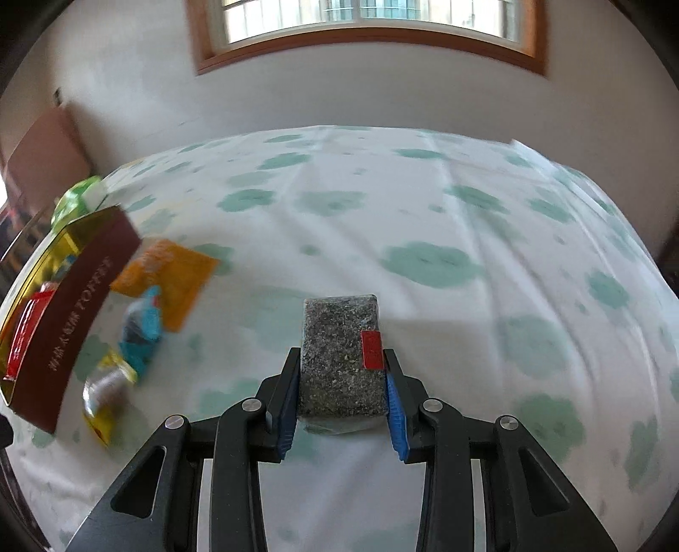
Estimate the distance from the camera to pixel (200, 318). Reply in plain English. Depth: 15.6 cm.
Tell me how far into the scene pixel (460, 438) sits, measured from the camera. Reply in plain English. Roughly 6.0 cm from the viewpoint.
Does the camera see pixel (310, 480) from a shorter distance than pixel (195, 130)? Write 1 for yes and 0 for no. 1
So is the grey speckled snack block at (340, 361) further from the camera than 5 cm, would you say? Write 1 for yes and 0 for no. 1
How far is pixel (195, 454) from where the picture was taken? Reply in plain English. Depth: 6.2 cm.
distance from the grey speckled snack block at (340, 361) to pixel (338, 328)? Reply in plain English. Roughly 1.6 cm in a straight line.
